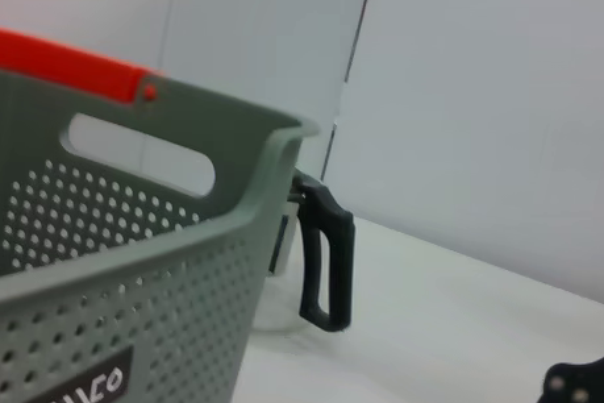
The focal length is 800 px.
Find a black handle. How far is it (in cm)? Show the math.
Position in the image: (321, 215)
Endpoints: (321, 183), (331, 331)
Apparent span = sqrt((331 - 321)**2 + (331 - 183)**2) = 148 px
True span ~ 11.2 cm
Depth = focal length * true span / apparent span = 800 * 11.2 / 148 = 60.5 cm
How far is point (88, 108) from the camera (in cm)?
49.2
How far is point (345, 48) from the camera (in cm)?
100.3
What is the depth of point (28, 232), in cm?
51.3
